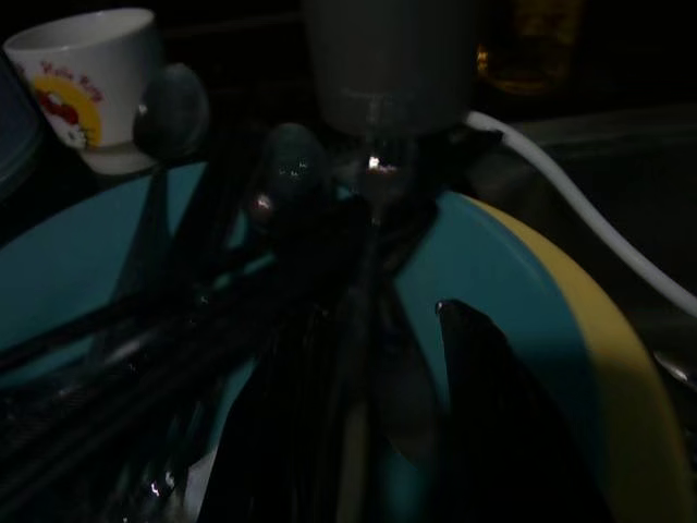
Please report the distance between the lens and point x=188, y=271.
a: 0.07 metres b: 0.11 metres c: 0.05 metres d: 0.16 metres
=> d: 0.16 metres
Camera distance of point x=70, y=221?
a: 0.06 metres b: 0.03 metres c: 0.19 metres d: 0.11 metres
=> c: 0.19 metres
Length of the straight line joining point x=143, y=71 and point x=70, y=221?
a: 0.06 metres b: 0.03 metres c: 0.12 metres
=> c: 0.12 metres
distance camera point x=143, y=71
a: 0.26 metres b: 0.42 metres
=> a: 0.26 metres
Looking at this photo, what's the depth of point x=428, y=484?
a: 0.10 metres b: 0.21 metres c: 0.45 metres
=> a: 0.10 metres
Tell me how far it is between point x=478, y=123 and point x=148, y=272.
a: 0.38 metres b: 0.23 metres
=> b: 0.23 metres
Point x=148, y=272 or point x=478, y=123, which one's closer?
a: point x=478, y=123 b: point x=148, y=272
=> b: point x=148, y=272
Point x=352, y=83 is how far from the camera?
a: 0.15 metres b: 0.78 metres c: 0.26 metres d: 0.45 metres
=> c: 0.26 metres
